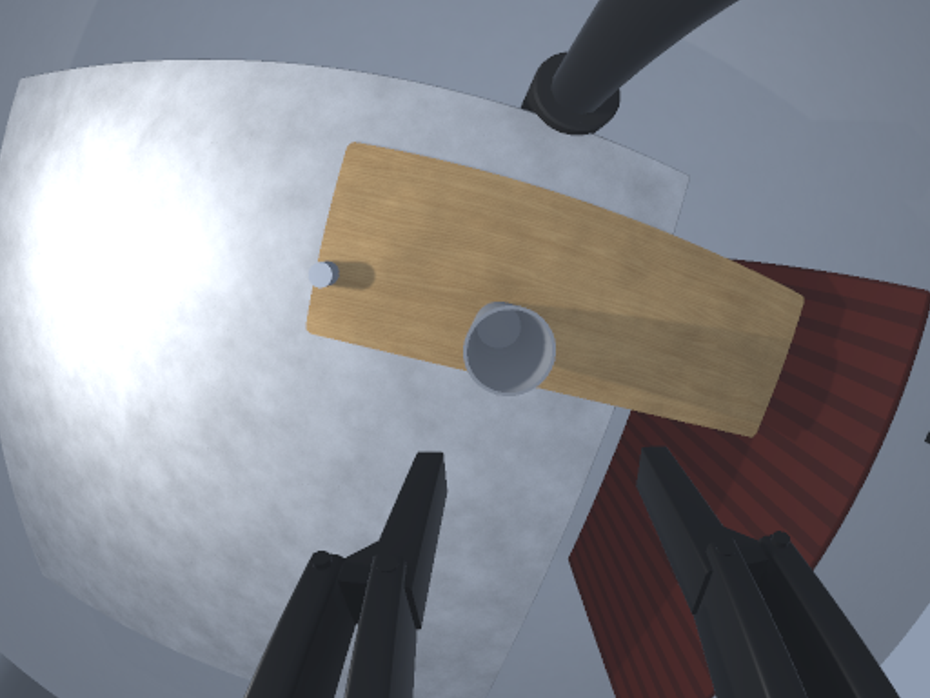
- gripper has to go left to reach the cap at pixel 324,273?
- yes
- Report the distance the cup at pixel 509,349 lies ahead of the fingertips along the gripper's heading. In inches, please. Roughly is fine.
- Around 12in to go.
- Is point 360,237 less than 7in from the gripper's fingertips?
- no
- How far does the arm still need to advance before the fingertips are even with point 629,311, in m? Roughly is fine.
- Still 0.33m.
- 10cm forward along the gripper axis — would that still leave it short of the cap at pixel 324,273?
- yes
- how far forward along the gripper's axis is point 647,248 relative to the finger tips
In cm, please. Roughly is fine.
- Estimated 34cm.
